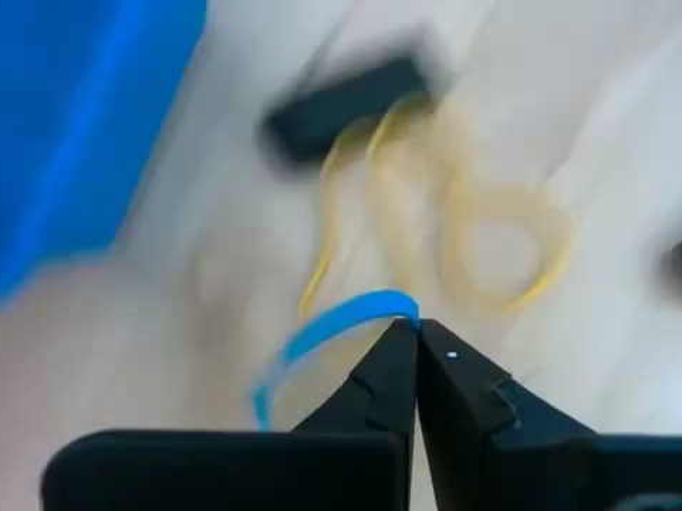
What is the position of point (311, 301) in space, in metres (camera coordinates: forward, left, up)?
(0.149, 0.009, -0.015)

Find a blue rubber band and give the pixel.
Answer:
(323, 341)

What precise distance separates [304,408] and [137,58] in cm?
10.7

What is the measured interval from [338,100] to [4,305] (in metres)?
0.12

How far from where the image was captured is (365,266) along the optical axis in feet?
0.49

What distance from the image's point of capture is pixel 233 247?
151 mm

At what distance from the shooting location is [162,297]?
0.15 meters

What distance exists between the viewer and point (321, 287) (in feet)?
0.49

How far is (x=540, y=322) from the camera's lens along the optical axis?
15.0 cm

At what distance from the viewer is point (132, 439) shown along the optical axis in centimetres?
3.6

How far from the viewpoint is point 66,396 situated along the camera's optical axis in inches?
5.69

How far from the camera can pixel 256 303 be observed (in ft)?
0.49

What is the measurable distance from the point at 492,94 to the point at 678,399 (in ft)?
0.41

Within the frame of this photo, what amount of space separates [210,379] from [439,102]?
0.12 meters

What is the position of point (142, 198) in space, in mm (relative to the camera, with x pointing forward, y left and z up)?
(152, 64, 18)
